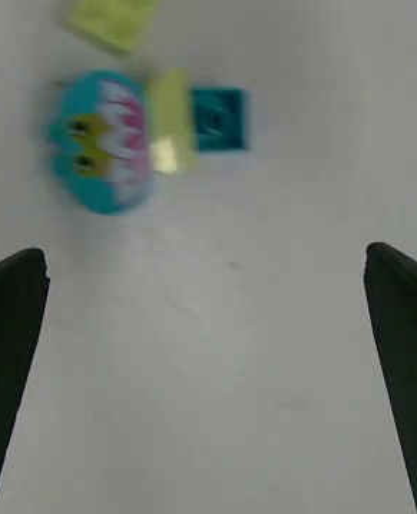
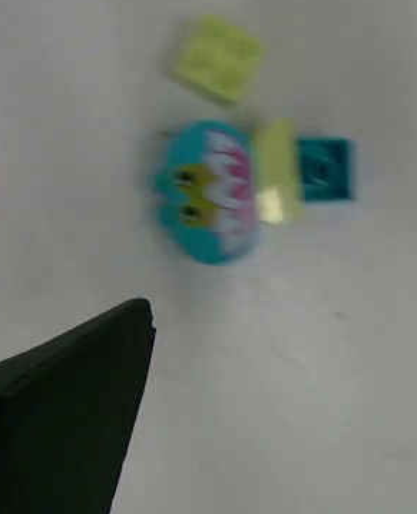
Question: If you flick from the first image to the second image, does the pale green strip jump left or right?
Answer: Right

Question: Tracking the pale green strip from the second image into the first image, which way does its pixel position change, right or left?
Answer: Left

